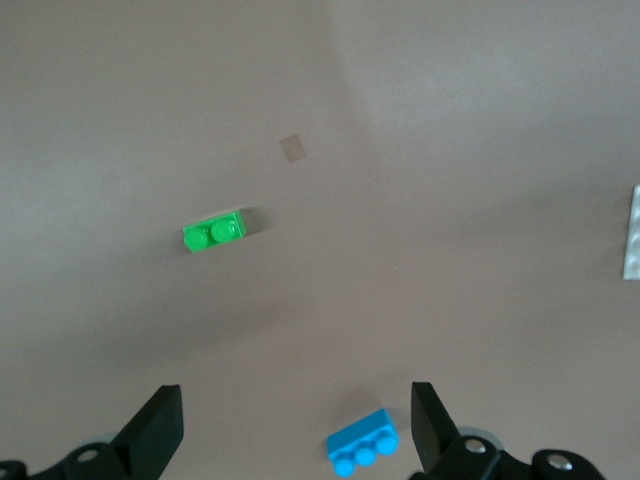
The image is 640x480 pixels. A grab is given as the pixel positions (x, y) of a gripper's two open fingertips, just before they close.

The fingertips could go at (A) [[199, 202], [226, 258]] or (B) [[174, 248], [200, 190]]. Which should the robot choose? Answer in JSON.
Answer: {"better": "A", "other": "slips"}

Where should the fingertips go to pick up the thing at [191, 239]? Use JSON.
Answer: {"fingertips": [[208, 210], [222, 249]]}

